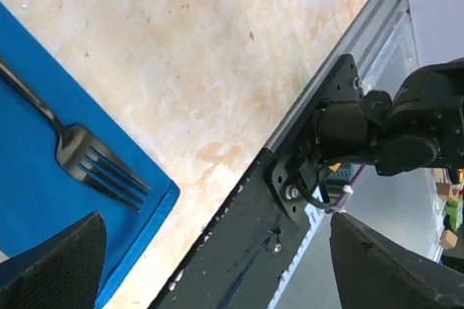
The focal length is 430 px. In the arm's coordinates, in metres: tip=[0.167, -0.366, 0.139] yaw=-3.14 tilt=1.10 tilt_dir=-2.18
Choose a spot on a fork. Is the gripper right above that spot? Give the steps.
Fork: pixel (87, 159)
Spot straight below the gripper: (59, 198)
Gap right in the image: about 0.017 m
Gap up in the image: about 0.020 m
Image right, in the arm's axes = (cos(yaw), sin(yaw)) = (cos(-3.14), sin(-3.14)) = (-1.000, -0.002)
Image up, in the arm's axes = (-sin(yaw), cos(yaw)) = (0.002, -1.000)
Move = gap right * image right + gap up * image up = 0.017 * (-1.000, -0.002) + 0.020 * (0.002, -1.000) = (-0.017, -0.020) m
Goal = tip + move = (0.167, -0.366) + (-0.017, -0.020) = (0.150, -0.386) m
Length of the move = sqrt((-0.017)^2 + (-0.020)^2) = 0.026 m
Lined up (within 0.02 m)? 0.026 >= 0.02, so no
